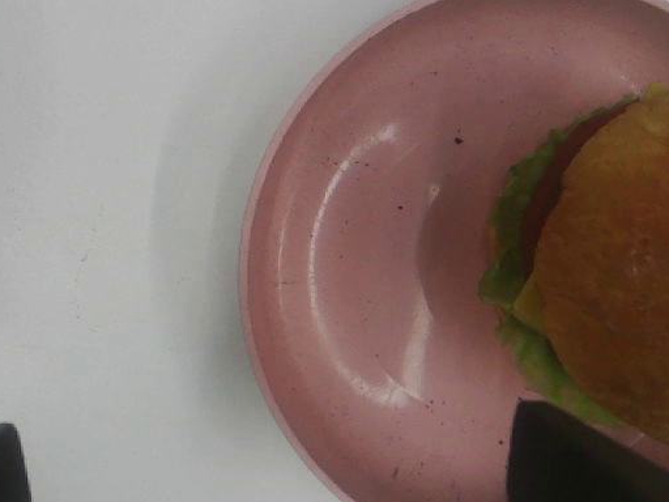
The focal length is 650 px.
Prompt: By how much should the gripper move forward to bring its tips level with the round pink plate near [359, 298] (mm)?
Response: ~111 millimeters.

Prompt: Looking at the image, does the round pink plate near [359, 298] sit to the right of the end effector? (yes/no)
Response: Yes.

